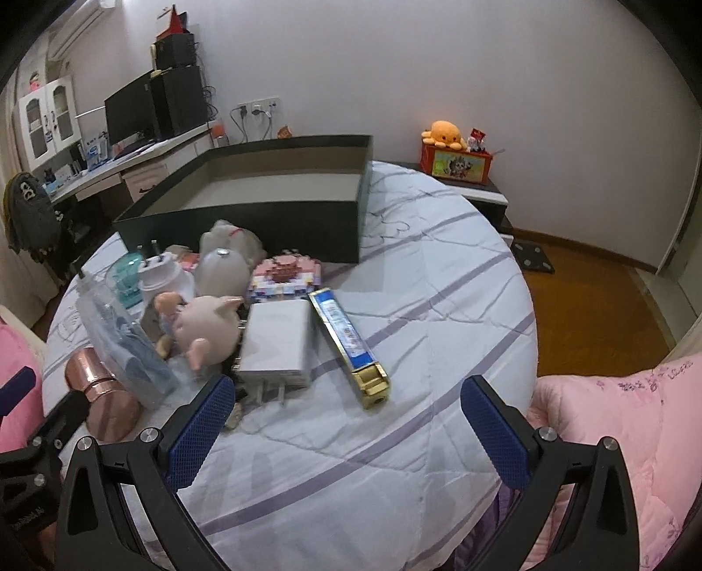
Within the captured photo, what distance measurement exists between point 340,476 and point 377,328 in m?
0.096

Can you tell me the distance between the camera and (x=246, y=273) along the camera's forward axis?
0.601 feet

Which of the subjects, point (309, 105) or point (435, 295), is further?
point (309, 105)

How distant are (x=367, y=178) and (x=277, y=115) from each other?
1.296 meters

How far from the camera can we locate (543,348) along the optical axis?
92.9 centimetres

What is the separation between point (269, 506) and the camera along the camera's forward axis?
99mm

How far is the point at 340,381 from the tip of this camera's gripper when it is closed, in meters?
0.023

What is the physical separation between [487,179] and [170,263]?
1361mm

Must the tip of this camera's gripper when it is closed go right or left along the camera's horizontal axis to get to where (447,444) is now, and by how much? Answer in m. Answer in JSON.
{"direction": "right", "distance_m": 0.052}

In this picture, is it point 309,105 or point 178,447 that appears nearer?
point 178,447

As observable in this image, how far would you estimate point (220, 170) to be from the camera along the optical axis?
0.392 m

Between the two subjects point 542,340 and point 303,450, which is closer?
point 303,450

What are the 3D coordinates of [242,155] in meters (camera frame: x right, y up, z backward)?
(-0.171, 0.240, -0.377)

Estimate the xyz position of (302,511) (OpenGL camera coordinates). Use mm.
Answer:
(-21, -99, -98)

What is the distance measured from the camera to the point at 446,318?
0.584ft

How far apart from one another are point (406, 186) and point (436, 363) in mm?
254

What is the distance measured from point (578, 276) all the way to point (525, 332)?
1737 millimetres

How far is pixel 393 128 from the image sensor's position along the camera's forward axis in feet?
3.821

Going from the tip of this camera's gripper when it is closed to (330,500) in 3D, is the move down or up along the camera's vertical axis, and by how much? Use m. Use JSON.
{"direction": "down", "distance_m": 0.058}

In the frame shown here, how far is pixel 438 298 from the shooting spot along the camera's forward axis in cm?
19.1

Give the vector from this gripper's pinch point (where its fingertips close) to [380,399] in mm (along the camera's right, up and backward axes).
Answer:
(17, -17, -11)

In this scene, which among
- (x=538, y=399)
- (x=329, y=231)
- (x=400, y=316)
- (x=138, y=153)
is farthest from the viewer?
(x=138, y=153)

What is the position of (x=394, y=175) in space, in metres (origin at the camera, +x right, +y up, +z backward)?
(0.068, 0.175, -0.347)

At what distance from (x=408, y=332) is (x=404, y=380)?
35 millimetres

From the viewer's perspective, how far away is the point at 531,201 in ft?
4.278

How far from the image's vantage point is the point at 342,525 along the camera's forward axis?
9.4 cm

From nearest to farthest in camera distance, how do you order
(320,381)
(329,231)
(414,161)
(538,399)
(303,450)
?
(303,450)
(320,381)
(329,231)
(538,399)
(414,161)
